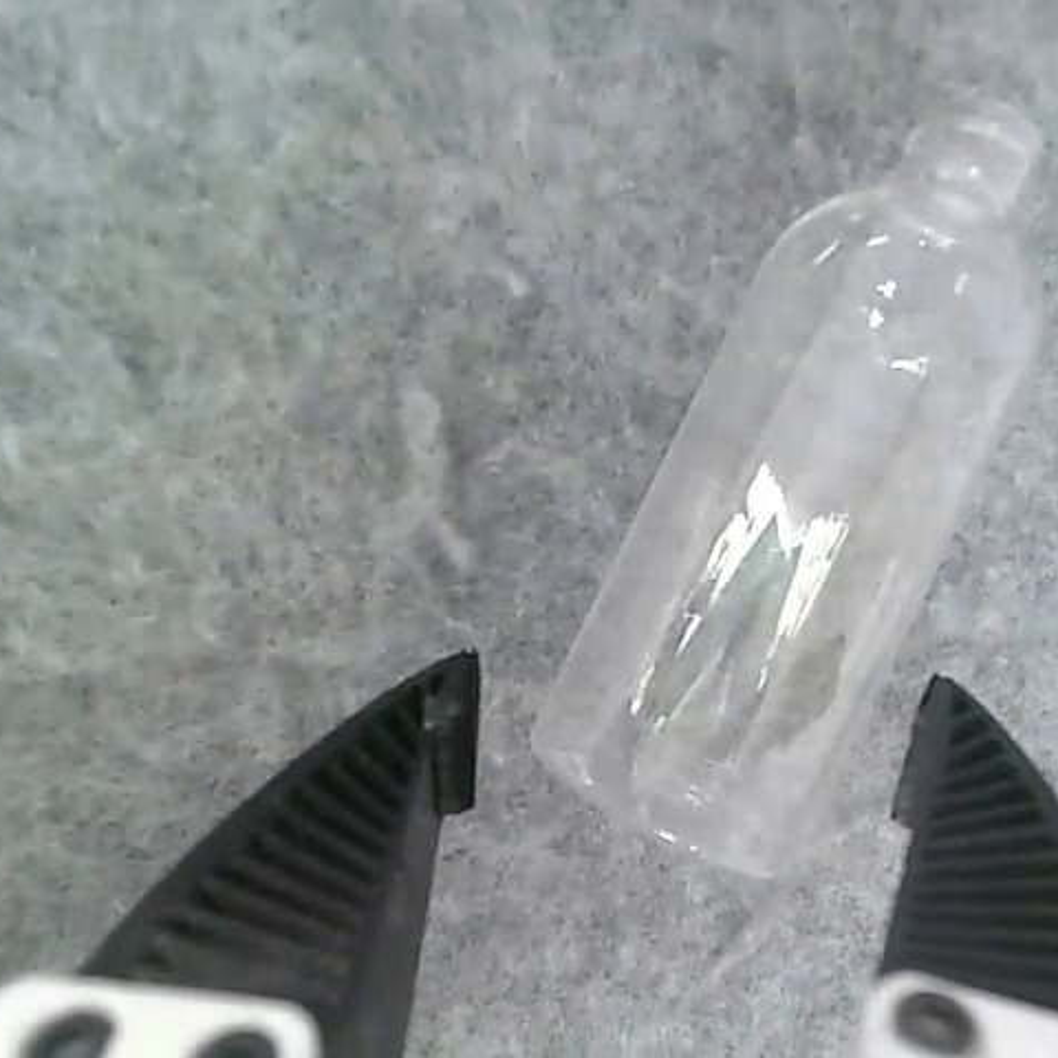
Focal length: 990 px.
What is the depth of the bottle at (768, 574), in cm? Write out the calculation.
Actual size ≈ 13.9 cm
Edge pixels: (651, 832), (984, 105)
Apparent size = √((984 − 651)² + (832 − 105)²) = 800 px
Distance = focal length × actual size ÷ apparent size = 990 × 13.9 ÷ 800 = 17.2 cm
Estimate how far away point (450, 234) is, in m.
0.15
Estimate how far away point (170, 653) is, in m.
0.14
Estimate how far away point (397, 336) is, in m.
0.15
